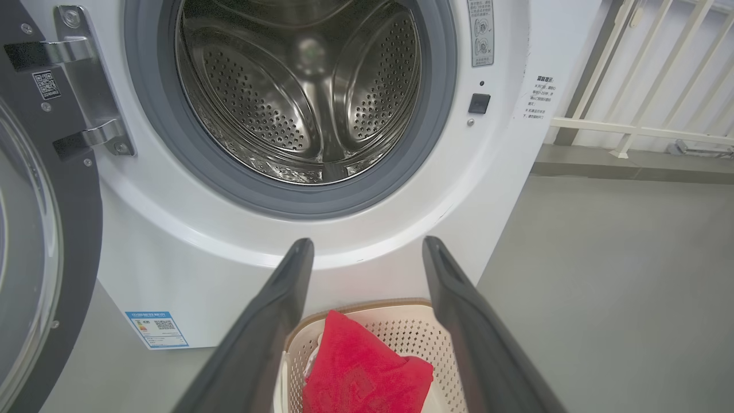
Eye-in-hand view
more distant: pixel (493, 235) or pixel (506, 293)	pixel (506, 293)
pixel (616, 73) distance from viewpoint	112 cm
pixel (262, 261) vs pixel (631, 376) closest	pixel (262, 261)
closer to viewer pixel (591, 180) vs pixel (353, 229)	pixel (353, 229)
